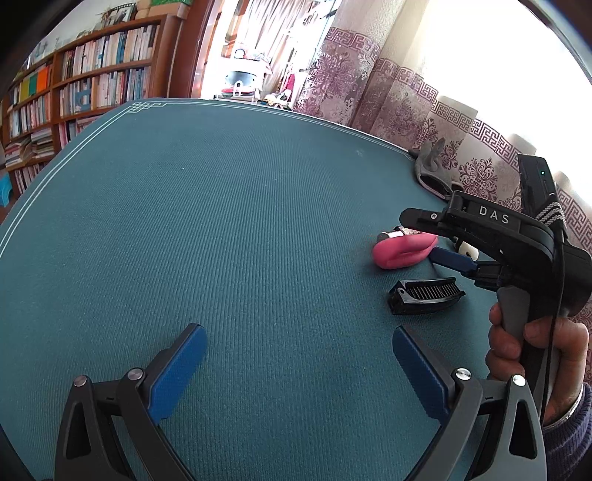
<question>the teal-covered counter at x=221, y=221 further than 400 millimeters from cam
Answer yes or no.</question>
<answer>no</answer>
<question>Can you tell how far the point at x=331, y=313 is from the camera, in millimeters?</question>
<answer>149 millimeters</answer>
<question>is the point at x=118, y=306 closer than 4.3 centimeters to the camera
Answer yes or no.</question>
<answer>no</answer>
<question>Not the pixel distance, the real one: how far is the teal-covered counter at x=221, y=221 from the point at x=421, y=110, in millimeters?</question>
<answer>645 millimeters</answer>
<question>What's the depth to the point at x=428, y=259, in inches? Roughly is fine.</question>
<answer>9 inches</answer>
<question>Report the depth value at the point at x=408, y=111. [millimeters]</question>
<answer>472 millimeters</answer>
